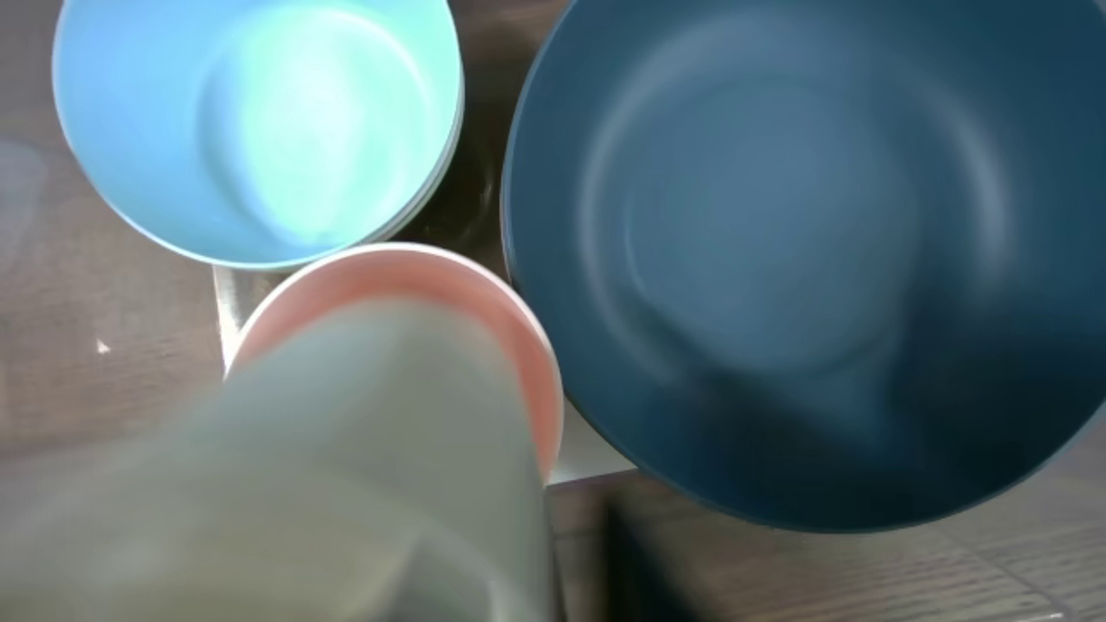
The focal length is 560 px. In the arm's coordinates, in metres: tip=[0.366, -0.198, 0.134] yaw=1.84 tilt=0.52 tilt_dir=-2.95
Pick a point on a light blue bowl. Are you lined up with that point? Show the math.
Light blue bowl: at (260, 113)
Going straight down, the gripper lands at: (537, 422)
Gap right in the image ≈ -0.104 m
Gap up in the image ≈ 0.114 m
Image right, in the arm's axes = (cos(yaw), sin(yaw)) = (cos(1.84), sin(1.84)) = (-0.266, 0.964)
Image up, in the arm's axes = (-sin(yaw), cos(yaw)) = (-0.964, -0.266)
Move = gap right × image right + gap up × image up = -0.104 × (-0.266, 0.964) + 0.114 × (-0.964, -0.266) = (-0.082, -0.131) m
Target = tip + move = (0.366, -0.198) + (-0.082, -0.131) = (0.284, -0.329) m
Distance to move = √((-0.082)² + (-0.131)²) = 0.155 m
Lined up (within 0.02 m)? 0.155 ≥ 0.02, so no
